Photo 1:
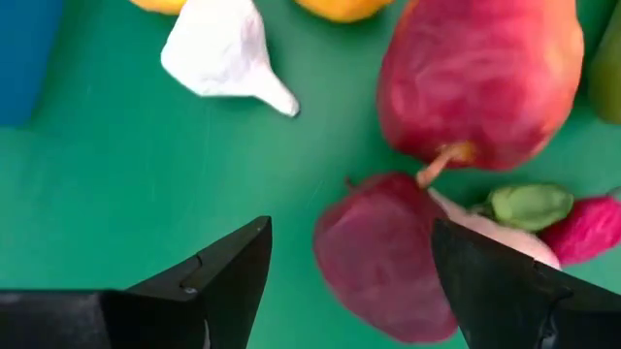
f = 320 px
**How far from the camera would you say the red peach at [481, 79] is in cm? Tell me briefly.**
Depth: 10.4 cm.

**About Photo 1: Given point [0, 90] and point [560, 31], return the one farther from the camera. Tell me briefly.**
It would be point [0, 90].

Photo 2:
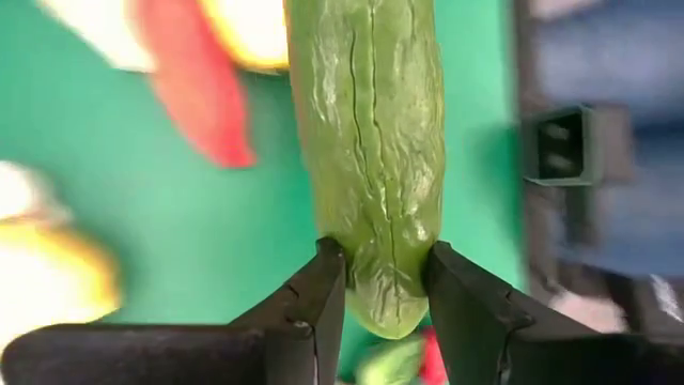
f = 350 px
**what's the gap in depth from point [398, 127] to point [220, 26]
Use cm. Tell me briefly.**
Estimated 7.3 cm.

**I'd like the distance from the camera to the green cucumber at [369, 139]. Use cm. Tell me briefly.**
9.2 cm from the camera.

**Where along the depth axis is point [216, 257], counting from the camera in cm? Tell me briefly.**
Roughly 19.4 cm from the viewpoint.

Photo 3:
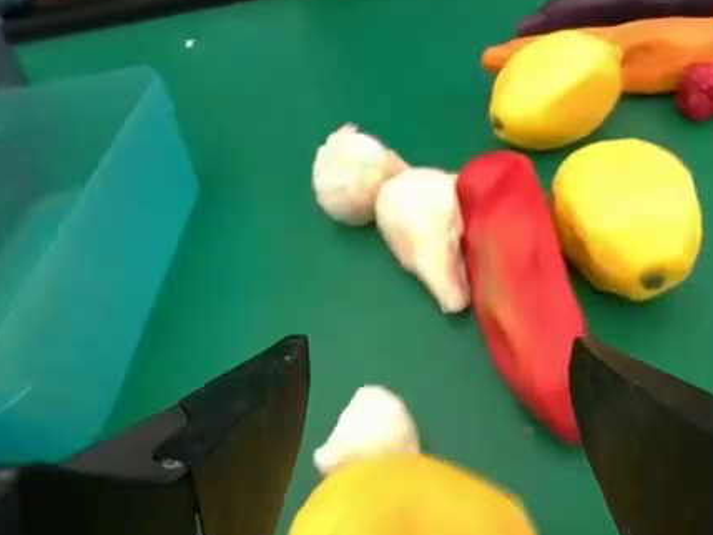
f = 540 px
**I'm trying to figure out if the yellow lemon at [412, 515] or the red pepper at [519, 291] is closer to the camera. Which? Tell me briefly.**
It's the yellow lemon.

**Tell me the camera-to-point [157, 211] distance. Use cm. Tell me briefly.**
Depth: 25.6 cm.

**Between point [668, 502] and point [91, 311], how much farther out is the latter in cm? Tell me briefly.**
Approximately 13.3 cm.

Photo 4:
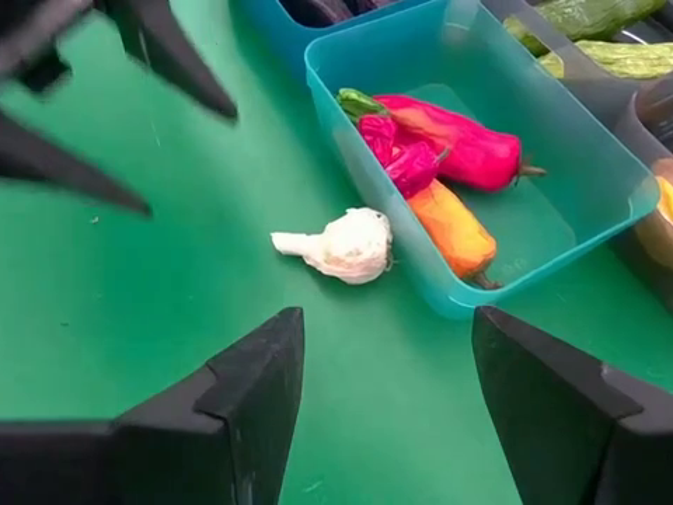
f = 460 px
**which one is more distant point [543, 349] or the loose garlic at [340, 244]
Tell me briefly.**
Probably the loose garlic at [340, 244].

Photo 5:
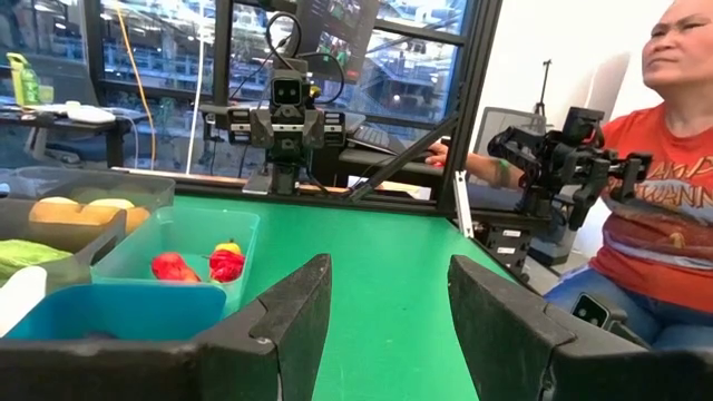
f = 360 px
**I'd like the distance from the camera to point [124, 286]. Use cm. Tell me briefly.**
Its depth is about 29.3 cm.

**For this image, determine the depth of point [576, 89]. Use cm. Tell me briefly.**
I'd say 326.0 cm.

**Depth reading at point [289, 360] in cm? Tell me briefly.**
Maybe 6.4 cm.

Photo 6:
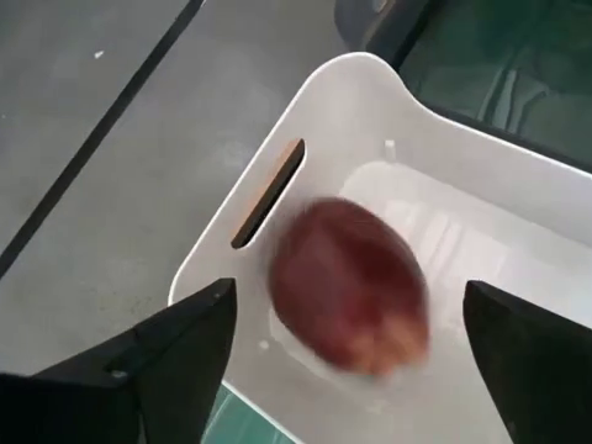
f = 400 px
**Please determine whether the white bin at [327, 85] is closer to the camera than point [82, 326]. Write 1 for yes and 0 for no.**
1

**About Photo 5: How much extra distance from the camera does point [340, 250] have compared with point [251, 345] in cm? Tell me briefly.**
49.2 cm, approximately.

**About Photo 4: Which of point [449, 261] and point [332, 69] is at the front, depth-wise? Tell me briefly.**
It's point [449, 261].

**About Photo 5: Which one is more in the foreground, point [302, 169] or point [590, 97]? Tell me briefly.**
Point [302, 169], it seems.

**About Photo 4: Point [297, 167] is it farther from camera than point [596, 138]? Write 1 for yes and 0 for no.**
1

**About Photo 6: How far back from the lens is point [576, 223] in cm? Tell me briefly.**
Roughly 17.6 cm from the viewpoint.

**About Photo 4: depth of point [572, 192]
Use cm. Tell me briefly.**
About 27.9 cm.

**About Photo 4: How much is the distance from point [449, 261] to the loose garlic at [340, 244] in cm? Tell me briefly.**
It comes to 6.1 cm.

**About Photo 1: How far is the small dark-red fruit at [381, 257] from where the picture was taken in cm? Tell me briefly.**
I'd say 12.3 cm.

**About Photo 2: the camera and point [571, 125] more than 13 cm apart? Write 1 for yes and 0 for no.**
1

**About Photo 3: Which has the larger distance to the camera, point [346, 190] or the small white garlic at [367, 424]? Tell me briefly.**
point [346, 190]

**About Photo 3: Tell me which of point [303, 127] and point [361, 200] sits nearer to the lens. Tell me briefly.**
Point [361, 200] is nearer the lens.

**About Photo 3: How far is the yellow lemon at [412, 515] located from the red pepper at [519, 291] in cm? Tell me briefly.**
That's roughly 8.3 cm.

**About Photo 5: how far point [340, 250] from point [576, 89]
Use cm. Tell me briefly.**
Roughly 355.5 cm.

